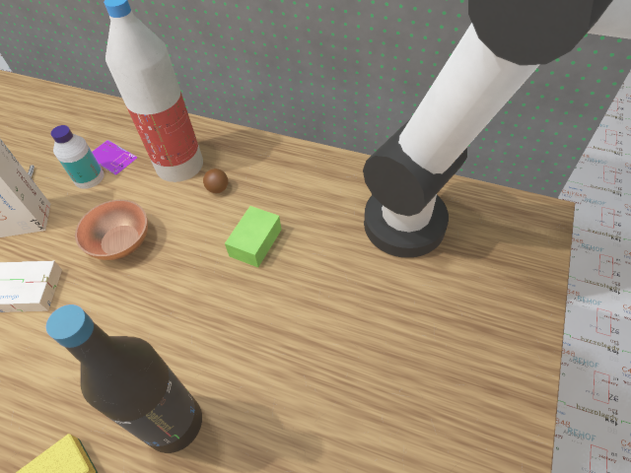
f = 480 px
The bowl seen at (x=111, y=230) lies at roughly 81.4 cm from the camera.
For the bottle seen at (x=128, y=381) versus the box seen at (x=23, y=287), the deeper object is the box.
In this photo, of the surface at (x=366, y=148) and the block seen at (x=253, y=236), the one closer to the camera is the block seen at (x=253, y=236).
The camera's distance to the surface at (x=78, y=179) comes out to 85.7 cm.
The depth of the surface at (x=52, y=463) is 58.0 cm.
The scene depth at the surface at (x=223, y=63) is 103.5 cm.
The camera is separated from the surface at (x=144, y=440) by 55.9 cm.
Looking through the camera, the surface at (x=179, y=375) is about 66.6 cm away.
